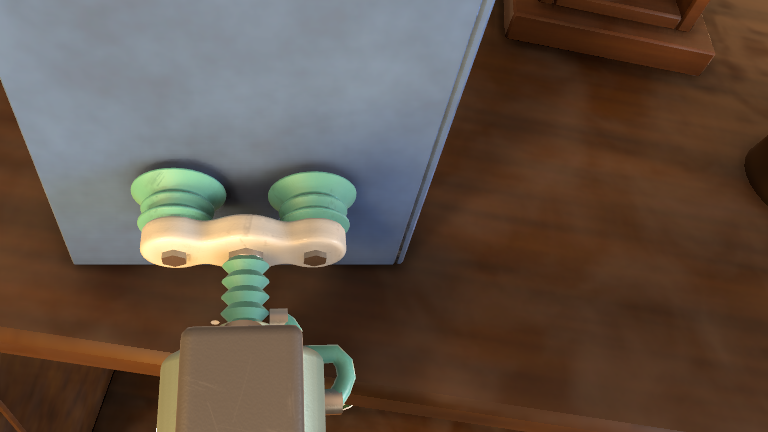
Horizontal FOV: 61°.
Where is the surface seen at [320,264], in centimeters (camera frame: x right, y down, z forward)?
(-2.3, 1.7, 23.6)

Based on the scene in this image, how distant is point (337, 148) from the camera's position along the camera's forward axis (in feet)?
0.755

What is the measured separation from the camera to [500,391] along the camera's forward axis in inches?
10.64

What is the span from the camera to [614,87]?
40.2 centimetres

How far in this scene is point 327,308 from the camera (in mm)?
280

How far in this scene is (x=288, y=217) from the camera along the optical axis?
23.1cm

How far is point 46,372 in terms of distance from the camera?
0.403 m

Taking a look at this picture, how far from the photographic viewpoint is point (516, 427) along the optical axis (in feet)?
0.905

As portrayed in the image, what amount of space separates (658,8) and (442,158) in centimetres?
18.3

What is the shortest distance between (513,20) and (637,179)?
123mm

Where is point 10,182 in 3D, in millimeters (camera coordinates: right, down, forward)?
(-165, -15, 290)

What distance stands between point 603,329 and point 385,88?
0.527ft

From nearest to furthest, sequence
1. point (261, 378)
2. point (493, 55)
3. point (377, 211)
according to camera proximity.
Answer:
point (261, 378) → point (377, 211) → point (493, 55)

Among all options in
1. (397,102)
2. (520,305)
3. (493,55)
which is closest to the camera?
(397,102)

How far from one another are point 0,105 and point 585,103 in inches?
12.29

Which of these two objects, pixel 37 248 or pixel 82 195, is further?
pixel 37 248

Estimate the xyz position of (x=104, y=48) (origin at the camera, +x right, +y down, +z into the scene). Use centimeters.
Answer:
(-7.9, -4.7, 18.6)

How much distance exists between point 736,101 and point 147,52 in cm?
36.9

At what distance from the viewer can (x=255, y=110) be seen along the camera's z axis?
0.693 feet

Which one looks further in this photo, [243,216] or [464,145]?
[464,145]

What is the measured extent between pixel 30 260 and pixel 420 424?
375 mm

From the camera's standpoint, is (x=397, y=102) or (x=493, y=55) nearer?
(x=397, y=102)

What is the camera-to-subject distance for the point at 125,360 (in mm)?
257
